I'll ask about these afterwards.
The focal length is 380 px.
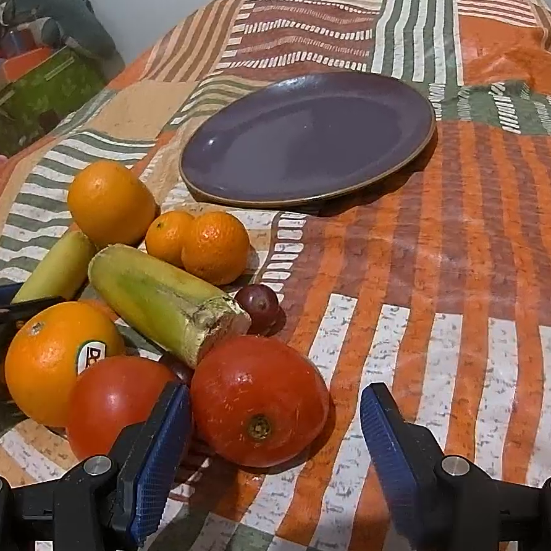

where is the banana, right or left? Left.
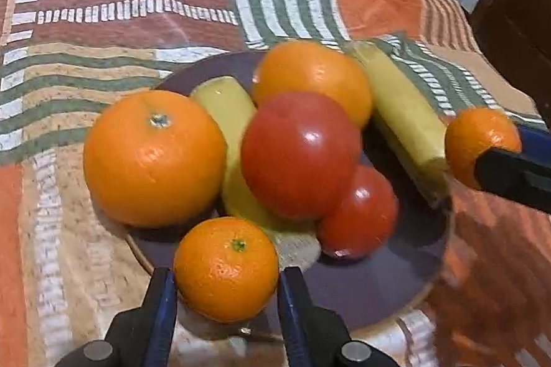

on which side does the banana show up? Right.
